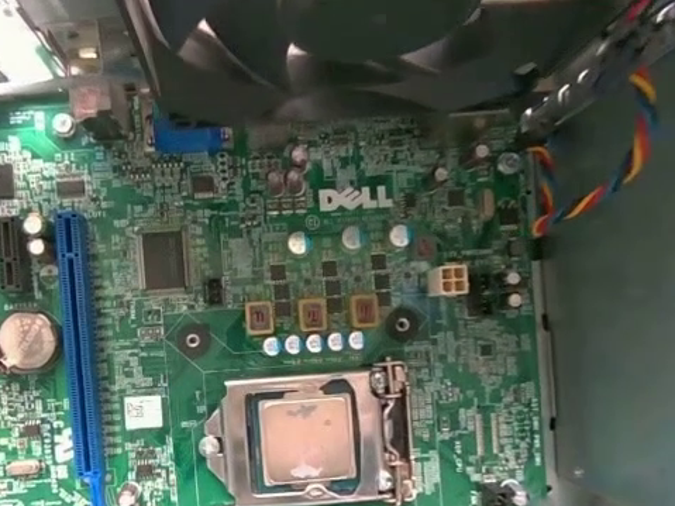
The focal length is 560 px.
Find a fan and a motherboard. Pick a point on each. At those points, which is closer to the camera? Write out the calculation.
Fan: at (227, 58), depth ≈ 13.0 cm
Motherboard: at (168, 343), depth ≈ 19.5 cm
Depths: 13.0 < 19.5
Closer: fan
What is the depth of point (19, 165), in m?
0.191
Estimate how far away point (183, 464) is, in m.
0.197
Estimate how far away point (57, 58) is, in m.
0.166
